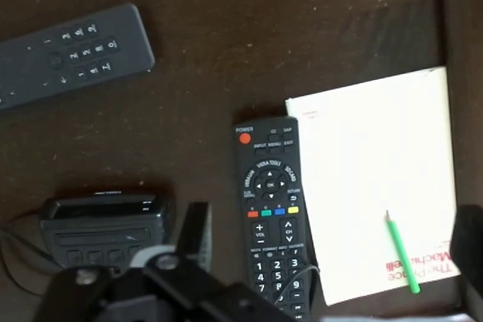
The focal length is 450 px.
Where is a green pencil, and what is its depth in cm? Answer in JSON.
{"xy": [403, 254], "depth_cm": 38.0}
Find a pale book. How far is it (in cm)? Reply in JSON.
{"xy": [376, 166], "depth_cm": 36.3}
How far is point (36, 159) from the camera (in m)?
0.360
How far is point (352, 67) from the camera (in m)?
0.346
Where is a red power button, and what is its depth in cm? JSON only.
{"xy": [246, 138], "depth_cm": 33.6}
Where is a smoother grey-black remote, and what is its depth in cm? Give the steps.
Pixel: (34, 64)
Edge pixels: (23, 36), (42, 98)
Size in pixels = √((42 - 23)² + (98 - 36)²) = 65 px
Real size ≈ 4.5 cm
Depth = focal length · real size / size in pixels = 450 · 4.5 / 65 = 31.2 cm
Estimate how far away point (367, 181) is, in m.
0.367
